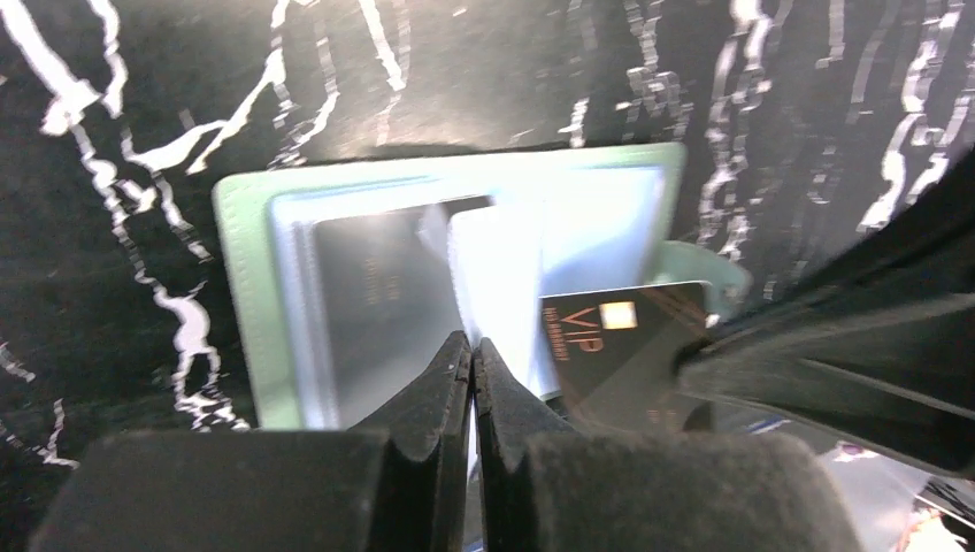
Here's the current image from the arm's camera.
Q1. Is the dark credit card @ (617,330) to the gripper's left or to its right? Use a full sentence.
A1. Aligning the TCP with the dark credit card @ (617,330) requires a shift to the right.

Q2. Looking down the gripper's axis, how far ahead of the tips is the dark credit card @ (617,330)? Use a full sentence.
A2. The fingertips would draw even with the dark credit card @ (617,330) after a forward move of 13mm.

